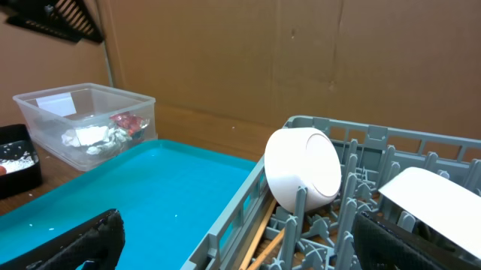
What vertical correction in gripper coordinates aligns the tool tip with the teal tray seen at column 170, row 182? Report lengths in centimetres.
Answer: The up/down move of the end effector in its own frame that lines it up with the teal tray seen at column 170, row 182 is 18.9 centimetres down.
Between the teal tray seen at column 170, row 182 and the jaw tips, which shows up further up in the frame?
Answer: The teal tray seen at column 170, row 182 is further up in the frame.
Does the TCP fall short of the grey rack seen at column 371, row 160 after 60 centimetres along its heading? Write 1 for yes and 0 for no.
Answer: 0
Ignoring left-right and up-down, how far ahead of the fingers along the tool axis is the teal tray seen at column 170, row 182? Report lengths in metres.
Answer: Close to 0.287 metres.
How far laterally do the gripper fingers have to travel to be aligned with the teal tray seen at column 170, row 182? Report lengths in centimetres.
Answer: 12.2 centimetres left to line up with the teal tray seen at column 170, row 182.
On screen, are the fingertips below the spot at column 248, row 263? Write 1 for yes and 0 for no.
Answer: 0.
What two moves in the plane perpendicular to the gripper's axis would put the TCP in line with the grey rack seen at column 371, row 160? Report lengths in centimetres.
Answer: To line the gripper up with the grey rack seen at column 371, row 160 in its own frame, it should move 23.9 centimetres right and 15.4 centimetres down.
